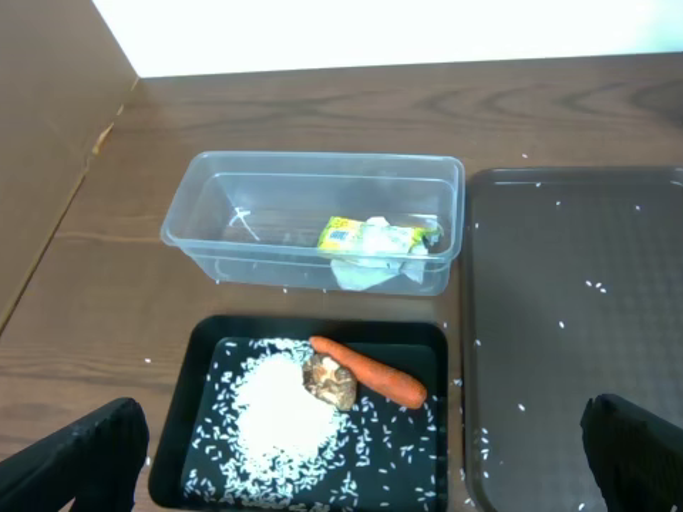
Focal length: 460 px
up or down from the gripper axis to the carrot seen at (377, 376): down
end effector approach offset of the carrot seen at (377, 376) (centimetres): 29
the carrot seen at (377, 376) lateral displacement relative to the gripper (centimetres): right 1
